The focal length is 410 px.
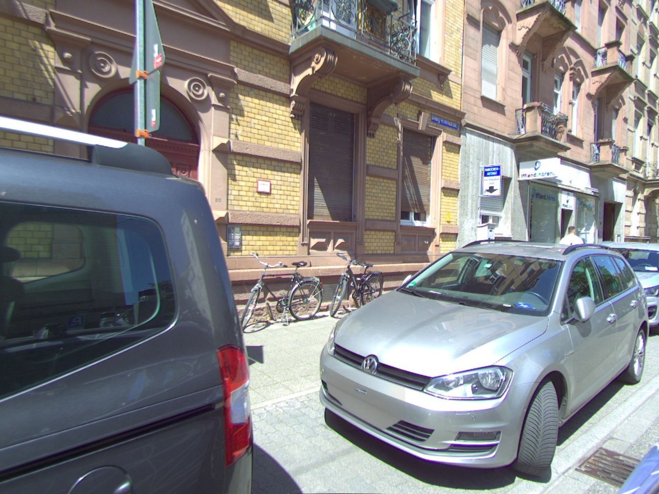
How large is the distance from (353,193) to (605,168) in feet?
41.4

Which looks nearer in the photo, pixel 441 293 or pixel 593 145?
pixel 441 293

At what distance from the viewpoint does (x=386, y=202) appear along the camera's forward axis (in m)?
8.56

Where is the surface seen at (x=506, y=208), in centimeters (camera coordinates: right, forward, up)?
(515, 1159, 107)

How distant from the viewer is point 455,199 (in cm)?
1001

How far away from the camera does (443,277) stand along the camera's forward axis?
4.49 metres

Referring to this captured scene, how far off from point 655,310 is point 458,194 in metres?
4.87

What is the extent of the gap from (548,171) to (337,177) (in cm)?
890

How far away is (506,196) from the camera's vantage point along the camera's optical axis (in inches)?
455

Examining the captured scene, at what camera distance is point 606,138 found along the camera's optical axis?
14717mm

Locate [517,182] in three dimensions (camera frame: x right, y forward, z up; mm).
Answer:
(5612, 11899, 1818)

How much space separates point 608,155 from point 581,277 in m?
14.1

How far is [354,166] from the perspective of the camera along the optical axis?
787cm

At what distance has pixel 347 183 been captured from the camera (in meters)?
7.85

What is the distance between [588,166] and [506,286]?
1342 centimetres

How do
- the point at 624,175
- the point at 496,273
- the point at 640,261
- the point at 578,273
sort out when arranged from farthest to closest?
1. the point at 624,175
2. the point at 640,261
3. the point at 496,273
4. the point at 578,273

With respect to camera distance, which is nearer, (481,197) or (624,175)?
(481,197)

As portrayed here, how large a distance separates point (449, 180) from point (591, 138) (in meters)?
9.49

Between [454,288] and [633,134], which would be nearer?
[454,288]

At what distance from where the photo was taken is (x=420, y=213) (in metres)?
9.47

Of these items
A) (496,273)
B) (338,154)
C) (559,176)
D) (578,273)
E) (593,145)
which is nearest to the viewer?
(578,273)

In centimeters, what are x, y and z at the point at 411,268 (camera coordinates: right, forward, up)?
(84, 404, -21)

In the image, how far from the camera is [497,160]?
36.6 ft
